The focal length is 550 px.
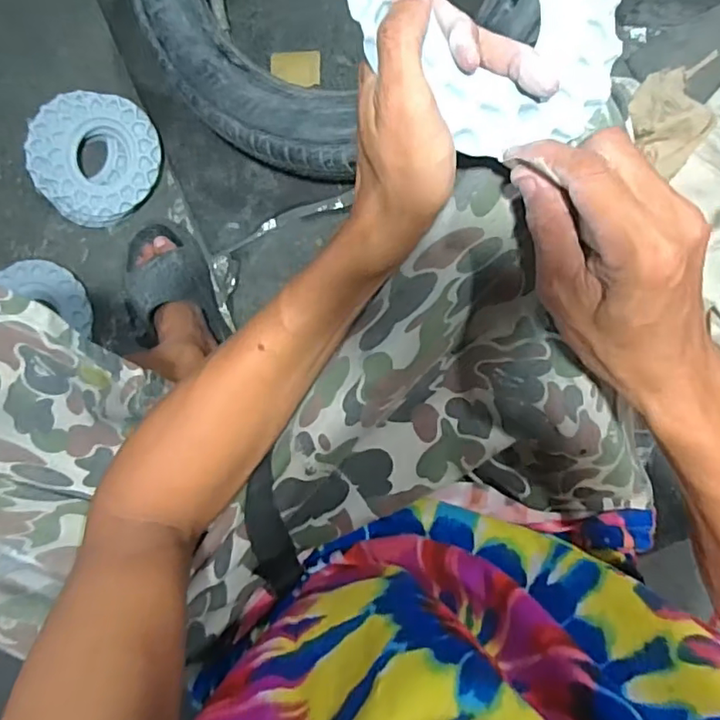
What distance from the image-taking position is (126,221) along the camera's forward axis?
0.771 metres

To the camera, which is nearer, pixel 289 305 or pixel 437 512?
pixel 289 305

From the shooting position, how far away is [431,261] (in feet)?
1.079

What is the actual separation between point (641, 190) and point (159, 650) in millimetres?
308

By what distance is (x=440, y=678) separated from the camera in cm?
24.2

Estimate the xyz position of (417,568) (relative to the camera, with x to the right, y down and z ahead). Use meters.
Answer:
(0.033, 0.122, 0.356)

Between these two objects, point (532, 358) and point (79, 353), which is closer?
point (532, 358)

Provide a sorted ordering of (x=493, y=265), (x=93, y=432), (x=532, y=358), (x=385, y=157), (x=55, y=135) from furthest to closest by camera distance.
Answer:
(x=55, y=135) > (x=93, y=432) > (x=532, y=358) > (x=493, y=265) > (x=385, y=157)

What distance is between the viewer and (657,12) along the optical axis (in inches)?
26.50

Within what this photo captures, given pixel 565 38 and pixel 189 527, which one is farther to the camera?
pixel 189 527

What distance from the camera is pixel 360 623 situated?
28.6 cm

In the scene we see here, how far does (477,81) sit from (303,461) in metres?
0.237

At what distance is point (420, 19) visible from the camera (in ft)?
0.765

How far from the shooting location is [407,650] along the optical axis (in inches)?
9.96

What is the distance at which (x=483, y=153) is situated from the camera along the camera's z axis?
27.6cm

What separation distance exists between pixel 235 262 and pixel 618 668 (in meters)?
0.642

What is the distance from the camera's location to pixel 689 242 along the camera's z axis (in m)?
0.245

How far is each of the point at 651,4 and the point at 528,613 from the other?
0.747m

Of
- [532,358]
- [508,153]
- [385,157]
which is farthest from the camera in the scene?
[532,358]

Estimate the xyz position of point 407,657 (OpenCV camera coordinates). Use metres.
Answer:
(0.018, 0.120, 0.249)

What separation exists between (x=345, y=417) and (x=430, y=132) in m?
0.172

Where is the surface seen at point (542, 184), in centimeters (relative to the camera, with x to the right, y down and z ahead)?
(8.9, -8.9, 26.7)

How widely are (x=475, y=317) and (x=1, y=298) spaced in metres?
0.326
